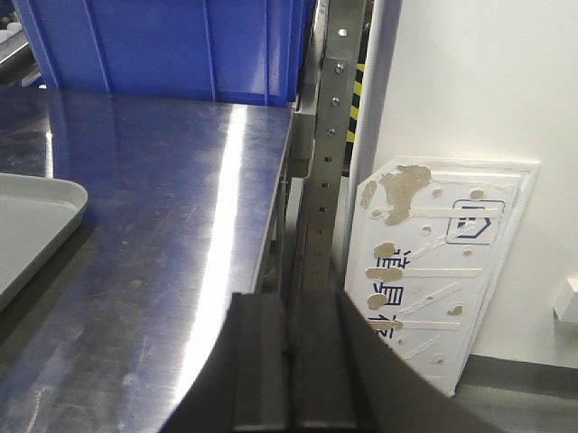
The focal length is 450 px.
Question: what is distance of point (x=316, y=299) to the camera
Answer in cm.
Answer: 10.5

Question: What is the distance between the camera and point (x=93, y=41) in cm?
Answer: 52.6

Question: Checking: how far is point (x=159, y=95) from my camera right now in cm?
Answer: 56.7

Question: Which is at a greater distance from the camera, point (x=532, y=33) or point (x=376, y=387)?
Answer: point (x=532, y=33)

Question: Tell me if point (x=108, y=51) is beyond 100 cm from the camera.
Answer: nope

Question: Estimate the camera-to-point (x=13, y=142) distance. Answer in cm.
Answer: 43.8

